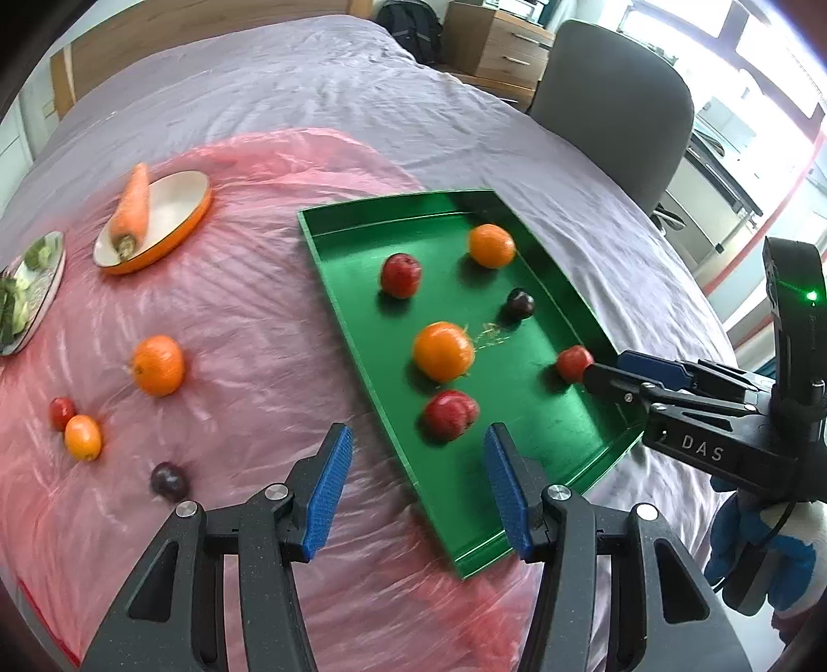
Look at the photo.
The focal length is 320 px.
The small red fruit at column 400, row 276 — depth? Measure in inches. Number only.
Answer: 9.3
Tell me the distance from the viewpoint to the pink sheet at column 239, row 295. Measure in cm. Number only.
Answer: 22.9
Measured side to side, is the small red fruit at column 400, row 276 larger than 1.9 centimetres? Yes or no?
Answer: yes
